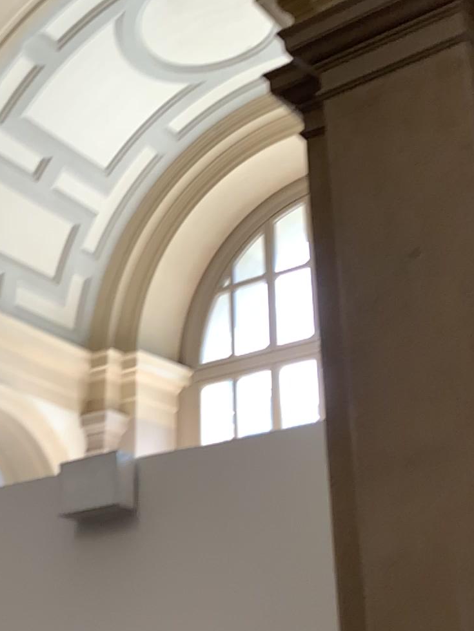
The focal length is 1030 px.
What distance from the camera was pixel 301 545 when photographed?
14.8 feet

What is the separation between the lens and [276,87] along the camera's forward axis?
13.5ft

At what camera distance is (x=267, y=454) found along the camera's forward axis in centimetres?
476

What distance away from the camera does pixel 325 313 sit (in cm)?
361

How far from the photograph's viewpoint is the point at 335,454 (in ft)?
10.9

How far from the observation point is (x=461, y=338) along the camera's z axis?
3.21 metres

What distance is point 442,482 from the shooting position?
308cm

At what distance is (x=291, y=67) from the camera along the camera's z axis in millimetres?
3994

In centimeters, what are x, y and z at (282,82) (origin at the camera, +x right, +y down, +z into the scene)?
(18, -93, 406)

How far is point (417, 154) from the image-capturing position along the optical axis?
3.50 metres

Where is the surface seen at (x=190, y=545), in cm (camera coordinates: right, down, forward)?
(-22, 108, 485)
